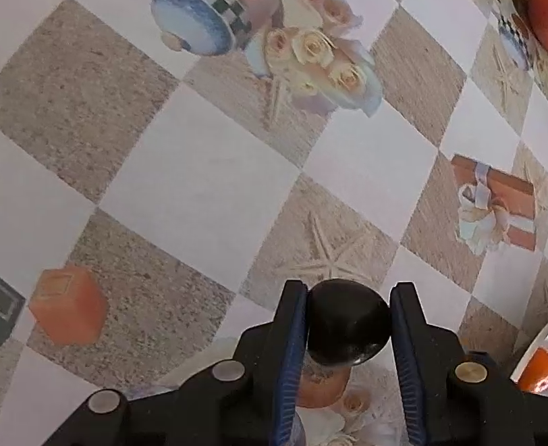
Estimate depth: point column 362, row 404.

It's about 19.6 cm away.

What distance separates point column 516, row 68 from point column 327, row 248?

That's roughly 21.5 cm.

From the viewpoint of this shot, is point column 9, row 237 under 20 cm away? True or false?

true

